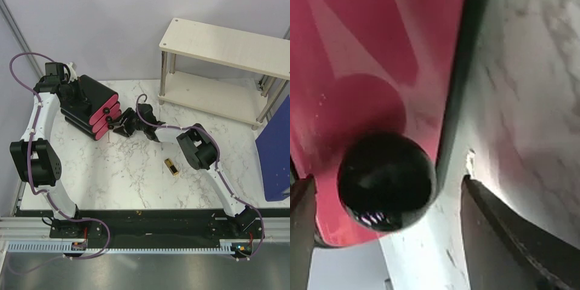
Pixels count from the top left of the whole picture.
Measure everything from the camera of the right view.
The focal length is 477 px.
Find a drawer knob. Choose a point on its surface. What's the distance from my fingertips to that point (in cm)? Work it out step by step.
Where the fingertips would meet: pixel (388, 187), depth ≈ 14.9 cm
Drawer knob: pixel (386, 178), depth ≈ 13.5 cm
Ahead = object depth - fingertip depth = 13.5 - 14.9 = -1.4 cm
Right of the fingertips ≈ 0.0 cm
Down from the fingertips ≈ -0.4 cm
Distance = sqrt(ahead^2 + right^2 + down^2) = sqrt((-1.4)^2 + 0.0^2 + (-0.4)^2) = 1.5 cm
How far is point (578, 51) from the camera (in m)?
0.09
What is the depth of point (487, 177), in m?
0.16
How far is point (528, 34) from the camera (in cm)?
10.7
